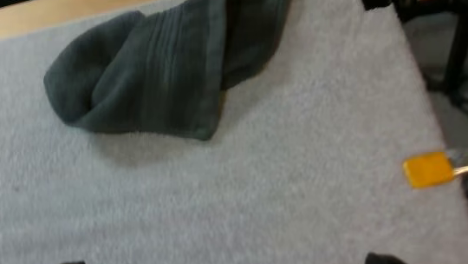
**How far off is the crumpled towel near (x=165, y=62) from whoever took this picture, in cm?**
Close to 50.1 cm.

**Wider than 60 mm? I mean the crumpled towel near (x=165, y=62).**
yes

